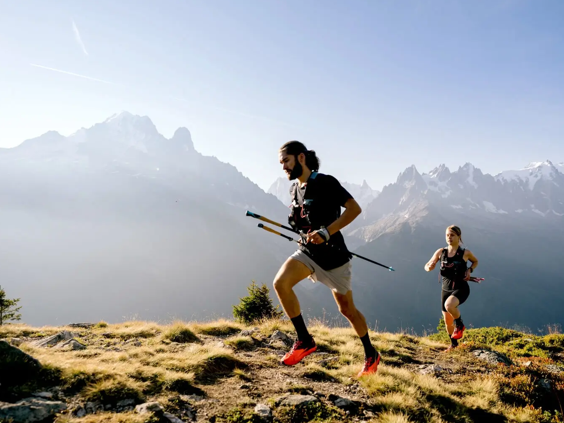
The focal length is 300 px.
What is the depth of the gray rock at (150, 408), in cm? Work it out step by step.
Edge pixels: (135, 409), (163, 407)
Actual size ≈ 32.4 cm
Size in pixels = √((163 − 135)² + (409 − 407)²) = 28 px
Distance = focal length × actual size / size in pixels = 300 × 32.4 / 28 = 347.1 cm
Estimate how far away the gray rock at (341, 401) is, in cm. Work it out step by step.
Edge pixels: (329, 398), (356, 405)
Actual size ≈ 39.0 cm
Size in pixels = √((356 − 329)² + (405 − 398)²) = 28 px
Distance = focal length × actual size / size in pixels = 300 × 39.0 / 28 = 417.9 cm
